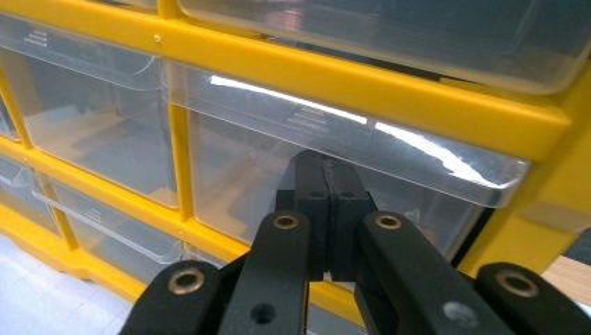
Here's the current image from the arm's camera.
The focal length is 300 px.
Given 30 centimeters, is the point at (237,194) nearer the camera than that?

Yes

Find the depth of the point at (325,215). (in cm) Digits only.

8.3

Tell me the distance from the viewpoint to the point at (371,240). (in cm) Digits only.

6.9

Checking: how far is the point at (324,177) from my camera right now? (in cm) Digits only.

9.4

